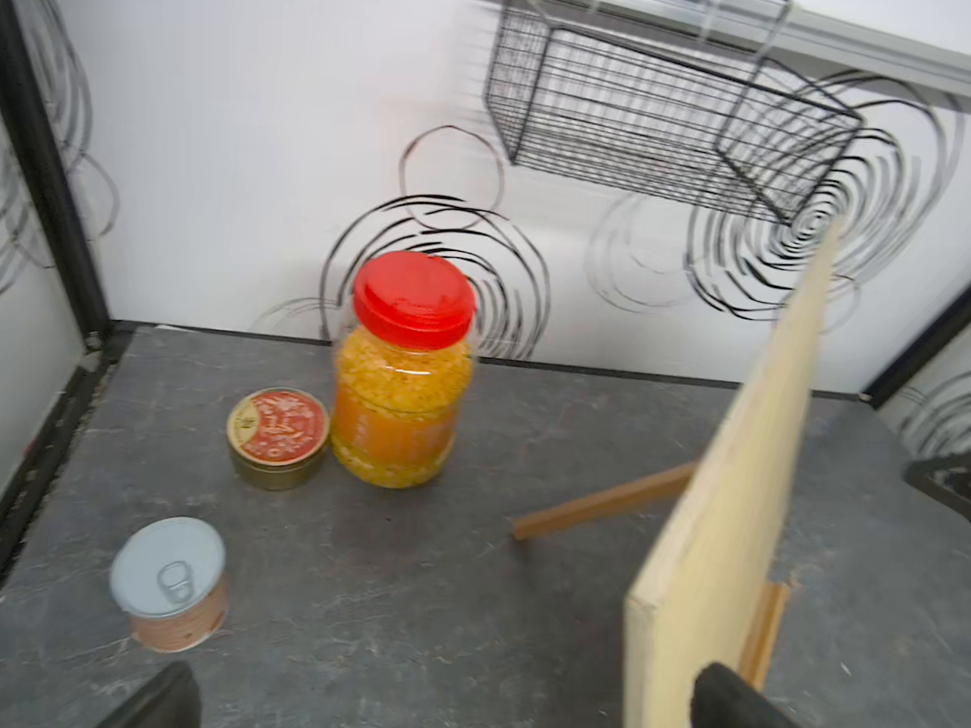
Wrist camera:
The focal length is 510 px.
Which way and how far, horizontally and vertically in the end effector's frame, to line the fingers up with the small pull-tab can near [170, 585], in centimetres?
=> left 20.3 cm and down 19.8 cm
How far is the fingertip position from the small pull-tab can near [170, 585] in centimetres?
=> 35.3 cm
